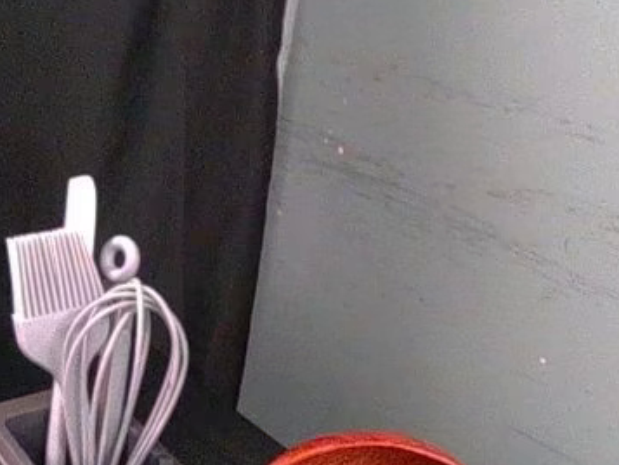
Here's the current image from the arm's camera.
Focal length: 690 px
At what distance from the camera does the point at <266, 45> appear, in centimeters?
87.5 cm.
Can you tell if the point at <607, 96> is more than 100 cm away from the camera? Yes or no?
No.
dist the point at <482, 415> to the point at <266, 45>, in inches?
20.6 in.
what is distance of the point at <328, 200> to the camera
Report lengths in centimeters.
89.2 cm.
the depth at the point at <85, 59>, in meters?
0.807 m.
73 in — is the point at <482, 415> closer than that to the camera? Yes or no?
Yes.
